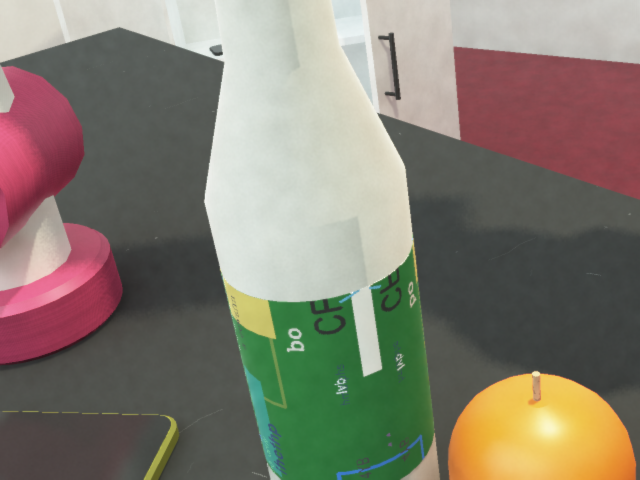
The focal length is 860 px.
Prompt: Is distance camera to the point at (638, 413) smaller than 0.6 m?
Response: yes

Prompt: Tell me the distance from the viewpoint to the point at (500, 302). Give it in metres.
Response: 0.429 m or so.

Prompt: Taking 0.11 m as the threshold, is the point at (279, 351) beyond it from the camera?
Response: yes

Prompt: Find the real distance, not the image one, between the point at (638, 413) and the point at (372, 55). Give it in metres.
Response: Somewhere around 1.456 m.

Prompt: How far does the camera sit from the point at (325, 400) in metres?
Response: The camera is 0.258 m from the point at (325, 400).

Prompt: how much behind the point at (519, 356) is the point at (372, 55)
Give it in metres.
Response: About 1.345 m further away.

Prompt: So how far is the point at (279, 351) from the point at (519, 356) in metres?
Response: approx 0.171 m

